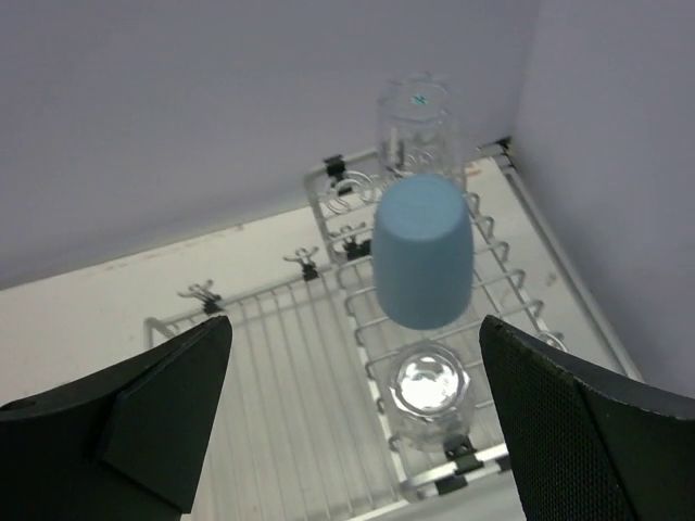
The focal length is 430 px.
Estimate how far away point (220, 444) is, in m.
0.54
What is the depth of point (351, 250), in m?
0.56
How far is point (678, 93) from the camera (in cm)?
39.1
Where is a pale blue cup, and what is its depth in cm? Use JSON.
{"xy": [424, 236], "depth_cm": 24.8}
